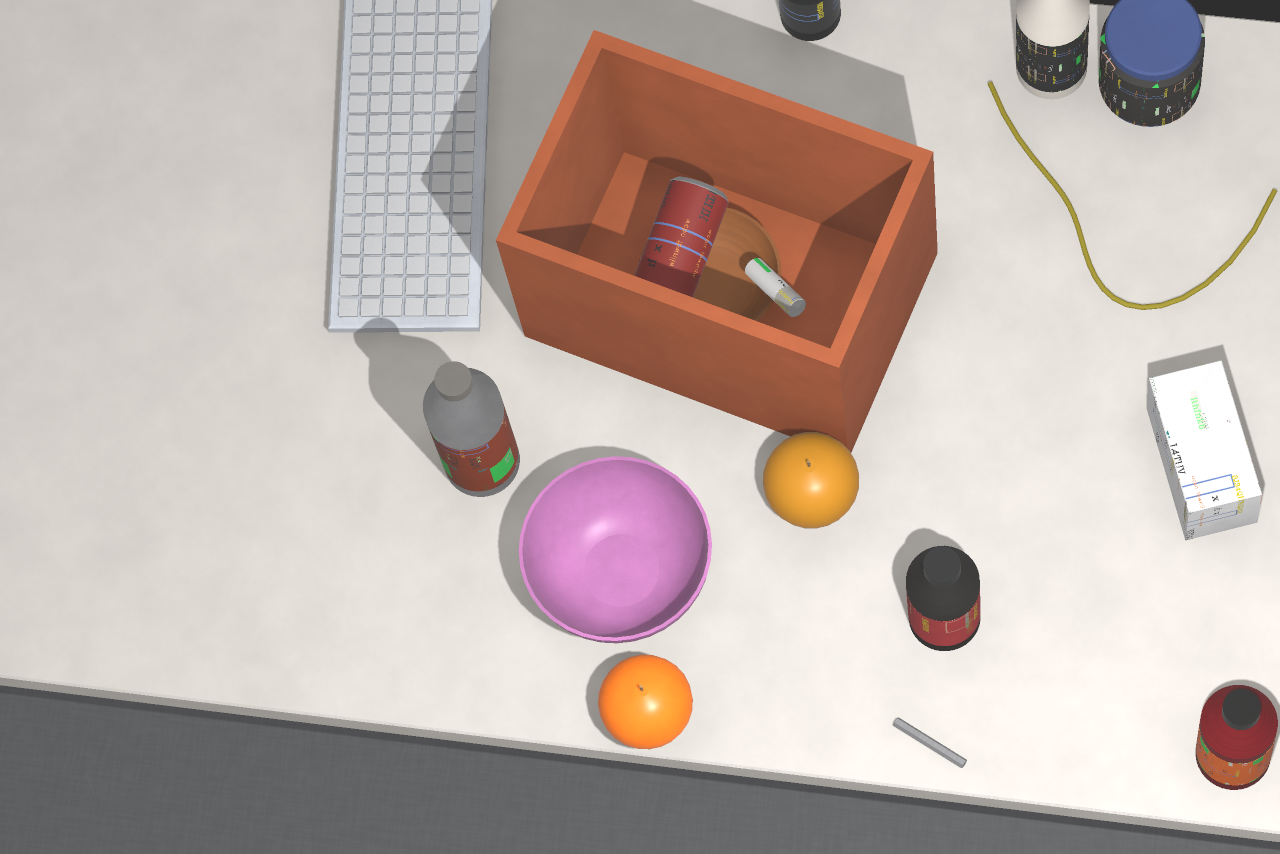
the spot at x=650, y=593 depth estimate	359cm
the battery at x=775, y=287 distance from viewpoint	361cm
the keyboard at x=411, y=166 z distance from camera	372cm
